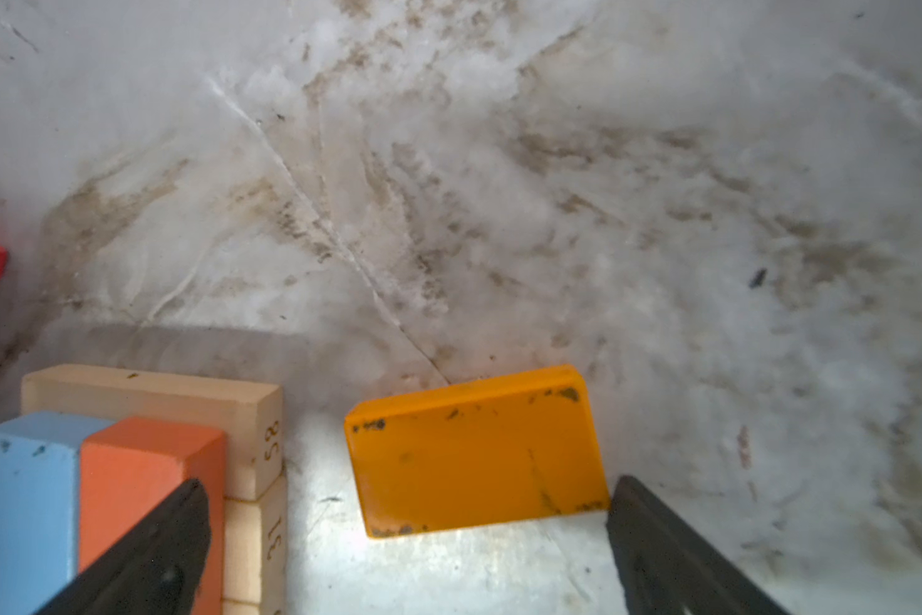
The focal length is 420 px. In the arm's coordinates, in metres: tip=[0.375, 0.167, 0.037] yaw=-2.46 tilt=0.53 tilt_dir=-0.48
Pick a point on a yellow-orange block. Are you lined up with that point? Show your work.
Yellow-orange block: pixel (473, 446)
Where the gripper would land: (411, 486)
Offset right in the picture ~ 0.015 m
Offset up in the picture ~ 0.010 m
Picture right, in the arm's axes = (cos(yaw), sin(yaw)) = (cos(-2.46), sin(-2.46)) = (-0.777, -0.630)
Picture up, in the arm's axes = (-sin(yaw), cos(yaw)) = (0.630, -0.777)
Move = offset right * picture right + offset up * picture up = 0.015 * (-0.777, -0.630) + 0.010 * (0.630, -0.777) = (-0.005, -0.017) m
Target = tip + move = (0.375, 0.167) + (-0.005, -0.017) = (0.370, 0.150) m
Length of the move = sqrt((-0.005)**2 + (-0.017)**2) = 0.018 m
Lined up (within 0.02 m)? 0.018 < 0.02, so yes
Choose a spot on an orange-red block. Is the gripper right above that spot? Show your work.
Orange-red block: pixel (135, 487)
Where the gripper would land: (411, 486)
Offset right in the picture ~ -0.060 m
Offset up in the picture ~ 0.002 m
Picture right, in the arm's axes = (cos(yaw), sin(yaw)) = (cos(-2.46), sin(-2.46)) = (-0.777, -0.630)
Picture up, in the arm's axes = (-sin(yaw), cos(yaw)) = (0.630, -0.777)
Move = offset right * picture right + offset up * picture up = -0.060 * (-0.777, -0.630) + 0.002 * (0.630, -0.777) = (0.048, 0.036) m
Target = tip + move = (0.375, 0.167) + (0.048, 0.036) = (0.423, 0.203) m
Length of the move = sqrt(0.048**2 + 0.036**2) = 0.060 m
Lined up (within 0.02 m)? 0.060 >= 0.02, so no
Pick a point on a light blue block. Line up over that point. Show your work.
Light blue block: pixel (25, 506)
Where the gripper would land: (411, 486)
Offset right in the picture ~ -0.091 m
Offset up in the picture ~ -0.005 m
Picture right, in the arm's axes = (cos(yaw), sin(yaw)) = (cos(-2.46), sin(-2.46)) = (-0.777, -0.630)
Picture up, in the arm's axes = (-sin(yaw), cos(yaw)) = (0.630, -0.777)
Move = offset right * picture right + offset up * picture up = -0.091 * (-0.777, -0.630) + (-0.005) * (0.630, -0.777) = (0.068, 0.061) m
Target = tip + move = (0.375, 0.167) + (0.068, 0.061) = (0.443, 0.228) m
Length of the move = sqrt(0.068**2 + 0.061**2) = 0.091 m
Lined up already (within 0.02 m)? 0.091 >= 0.02, so no
